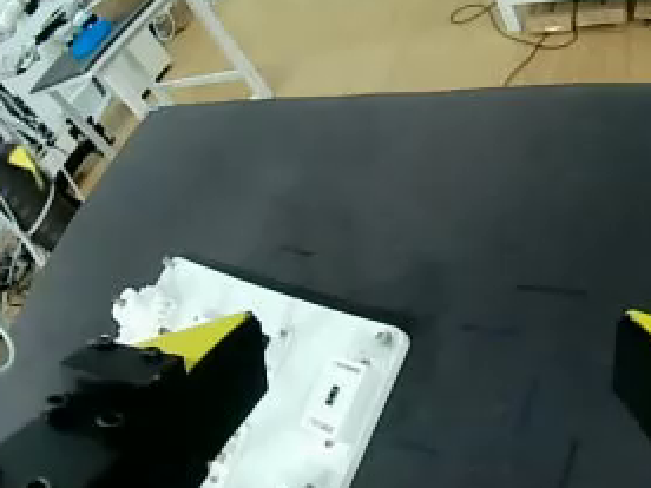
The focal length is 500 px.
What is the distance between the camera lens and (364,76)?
1.819m

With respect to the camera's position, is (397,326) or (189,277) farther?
(189,277)

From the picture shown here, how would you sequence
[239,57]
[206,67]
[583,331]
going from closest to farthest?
[583,331] → [239,57] → [206,67]

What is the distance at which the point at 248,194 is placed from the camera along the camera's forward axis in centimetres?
51.7

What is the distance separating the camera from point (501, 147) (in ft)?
1.163

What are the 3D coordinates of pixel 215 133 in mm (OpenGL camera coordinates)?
(-150, 140, -647)

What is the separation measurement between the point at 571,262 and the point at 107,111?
3.450 m

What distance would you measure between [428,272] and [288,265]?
132 mm

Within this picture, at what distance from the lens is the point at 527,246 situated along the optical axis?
0.981 feet

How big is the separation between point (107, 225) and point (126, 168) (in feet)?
0.403

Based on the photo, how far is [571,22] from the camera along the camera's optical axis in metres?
1.354

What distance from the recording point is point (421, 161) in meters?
0.399

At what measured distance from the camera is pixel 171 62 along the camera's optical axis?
311.4 cm

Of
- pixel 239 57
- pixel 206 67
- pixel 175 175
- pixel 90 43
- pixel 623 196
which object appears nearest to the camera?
pixel 623 196

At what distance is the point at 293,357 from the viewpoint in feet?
1.176

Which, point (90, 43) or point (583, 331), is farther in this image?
point (90, 43)

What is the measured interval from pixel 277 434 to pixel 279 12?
2777 mm

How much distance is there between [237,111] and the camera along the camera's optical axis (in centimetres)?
64.4

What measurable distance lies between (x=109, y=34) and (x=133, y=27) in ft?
0.396

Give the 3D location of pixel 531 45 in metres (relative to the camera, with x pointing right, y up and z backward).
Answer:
(0.650, 0.635, -1.413)

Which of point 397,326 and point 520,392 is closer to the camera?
point 520,392

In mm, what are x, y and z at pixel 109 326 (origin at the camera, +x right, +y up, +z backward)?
(-255, -103, -542)

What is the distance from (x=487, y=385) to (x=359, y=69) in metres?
1.770
